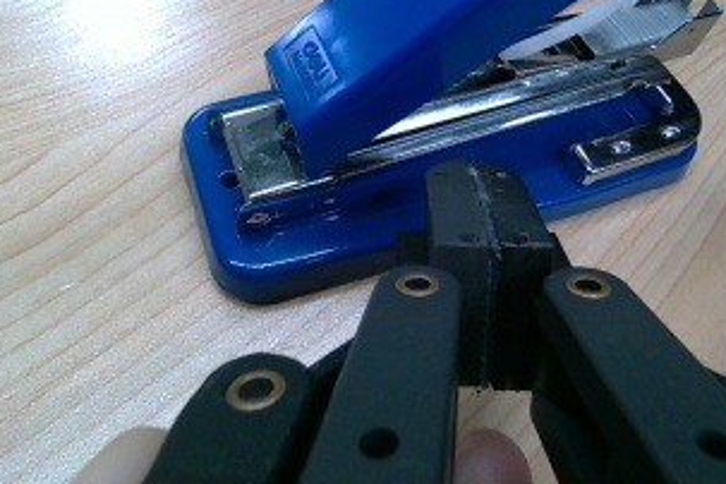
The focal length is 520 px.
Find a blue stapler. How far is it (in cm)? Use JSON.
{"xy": [401, 94], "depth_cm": 9.2}
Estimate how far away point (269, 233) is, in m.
0.106
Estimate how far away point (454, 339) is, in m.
0.061
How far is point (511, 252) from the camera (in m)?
0.077
